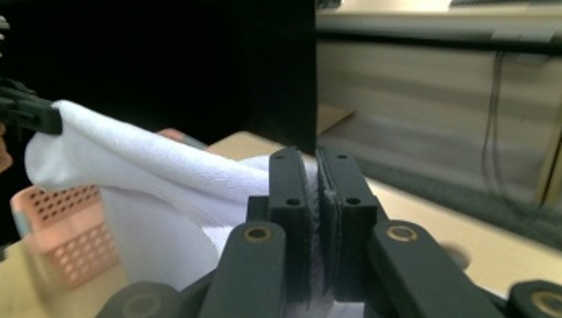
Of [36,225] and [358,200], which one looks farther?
[36,225]

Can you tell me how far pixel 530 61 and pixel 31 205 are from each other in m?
1.469

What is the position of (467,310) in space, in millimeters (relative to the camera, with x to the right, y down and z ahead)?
(27, 22, 52)

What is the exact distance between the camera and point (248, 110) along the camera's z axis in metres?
1.627

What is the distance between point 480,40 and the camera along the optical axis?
3.730 ft

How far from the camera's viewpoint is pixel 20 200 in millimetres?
573

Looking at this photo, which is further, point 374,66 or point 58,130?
point 374,66

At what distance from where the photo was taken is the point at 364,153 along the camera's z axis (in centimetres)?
195.1

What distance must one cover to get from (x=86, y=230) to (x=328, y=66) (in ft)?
4.902

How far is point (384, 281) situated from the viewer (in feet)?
0.216

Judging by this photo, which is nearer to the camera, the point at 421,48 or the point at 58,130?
the point at 58,130

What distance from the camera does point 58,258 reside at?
46.3cm

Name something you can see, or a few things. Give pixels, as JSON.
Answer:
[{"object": "towel", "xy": [141, 179]}]

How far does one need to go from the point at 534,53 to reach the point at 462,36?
221 millimetres

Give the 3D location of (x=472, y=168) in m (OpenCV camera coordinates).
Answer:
(0.901, 0.042, 1.680)

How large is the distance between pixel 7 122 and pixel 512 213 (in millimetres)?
1613

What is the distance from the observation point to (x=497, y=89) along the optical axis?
1.318 m

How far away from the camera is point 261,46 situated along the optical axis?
1482 millimetres
